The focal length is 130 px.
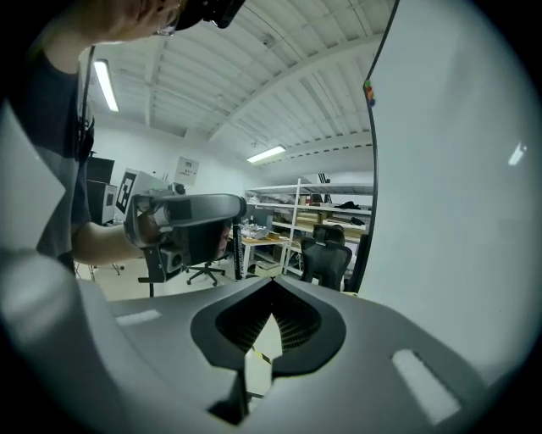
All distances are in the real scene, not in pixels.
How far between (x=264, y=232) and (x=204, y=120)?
2534 mm

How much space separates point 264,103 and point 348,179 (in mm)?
3507

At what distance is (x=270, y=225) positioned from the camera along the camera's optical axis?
6.749 feet

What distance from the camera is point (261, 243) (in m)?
1.891

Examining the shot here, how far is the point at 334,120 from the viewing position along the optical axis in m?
1.670

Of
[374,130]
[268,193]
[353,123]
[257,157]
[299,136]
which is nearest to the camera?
[374,130]

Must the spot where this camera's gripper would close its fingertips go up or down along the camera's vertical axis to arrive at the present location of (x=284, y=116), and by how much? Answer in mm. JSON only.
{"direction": "up", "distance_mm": 1726}

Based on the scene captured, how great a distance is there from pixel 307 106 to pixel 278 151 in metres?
0.961

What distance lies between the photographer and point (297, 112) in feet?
5.480

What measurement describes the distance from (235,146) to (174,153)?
146.4cm

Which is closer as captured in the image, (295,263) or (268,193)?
(295,263)

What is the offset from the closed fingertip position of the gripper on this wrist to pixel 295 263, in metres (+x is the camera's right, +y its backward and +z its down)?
(0.461, -2.372, 0.883)

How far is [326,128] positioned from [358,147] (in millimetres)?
832

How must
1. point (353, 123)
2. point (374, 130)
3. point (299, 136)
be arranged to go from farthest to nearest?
point (299, 136) → point (353, 123) → point (374, 130)

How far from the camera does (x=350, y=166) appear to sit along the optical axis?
2.289 m

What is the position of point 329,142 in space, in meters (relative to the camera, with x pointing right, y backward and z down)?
(1.100, -2.148, -1.423)

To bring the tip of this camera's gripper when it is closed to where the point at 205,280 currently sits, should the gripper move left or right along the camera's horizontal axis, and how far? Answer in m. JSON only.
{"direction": "left", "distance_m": 1.030}

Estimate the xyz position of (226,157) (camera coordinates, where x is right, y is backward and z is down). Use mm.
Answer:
(-1190, -3033, -1539)

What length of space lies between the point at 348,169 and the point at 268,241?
2.230 metres

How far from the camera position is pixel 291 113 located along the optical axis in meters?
1.714

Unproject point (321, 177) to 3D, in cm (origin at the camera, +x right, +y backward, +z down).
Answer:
(177.2, -438.7, -142.6)

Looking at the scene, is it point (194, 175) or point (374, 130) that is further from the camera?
point (194, 175)

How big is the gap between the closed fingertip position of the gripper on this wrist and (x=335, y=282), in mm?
1213

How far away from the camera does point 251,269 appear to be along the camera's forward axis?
7.875 feet

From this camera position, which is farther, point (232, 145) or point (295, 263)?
point (232, 145)

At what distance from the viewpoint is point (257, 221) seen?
2.624m

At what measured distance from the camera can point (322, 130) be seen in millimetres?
1973
